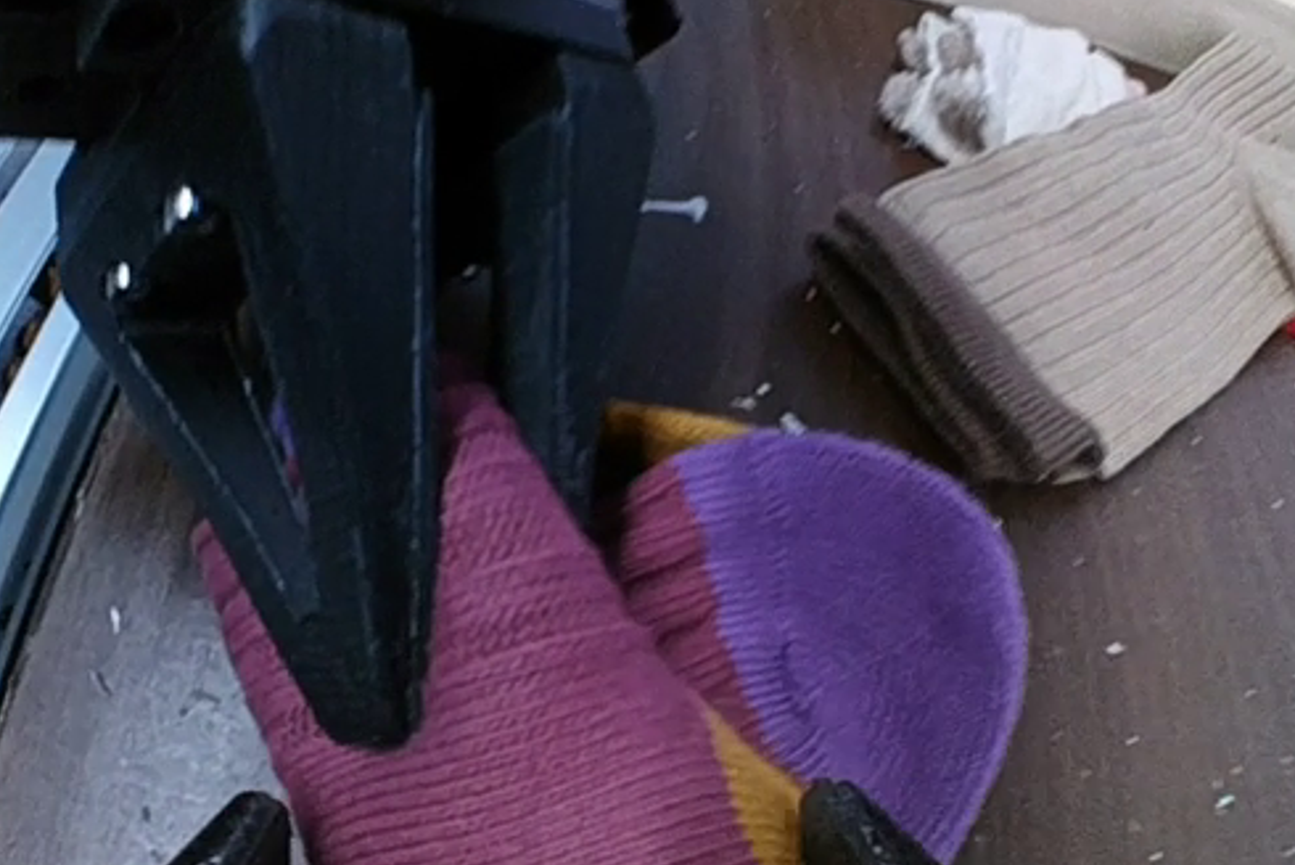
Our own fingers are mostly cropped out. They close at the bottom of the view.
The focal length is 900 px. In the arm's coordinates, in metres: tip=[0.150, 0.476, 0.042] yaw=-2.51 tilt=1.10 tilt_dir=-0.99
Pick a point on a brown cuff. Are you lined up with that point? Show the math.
Brown cuff: pixel (899, 297)
Going straight down, the gripper lands at: (547, 841)
Error right in the image ≈ 0.072 m
Error up in the image ≈ 0.096 m
Image right, in the arm's axes = (cos(yaw), sin(yaw)) = (cos(-2.51), sin(-2.51)) = (-0.807, -0.590)
Image up, in the arm's axes = (-sin(yaw), cos(yaw)) = (0.590, -0.807)
Move = error right × image right + error up × image up = 0.072 × (-0.807, -0.590) + 0.096 × (0.590, -0.807) = (-0.001, -0.120) m
Target = tip + move = (0.150, 0.476) + (-0.001, -0.120) = (0.149, 0.356) m
Length of the move = √((-0.001)² + (-0.120)²) = 0.120 m
Lined up (within 0.02 m)? 0.120 ≥ 0.02, so no
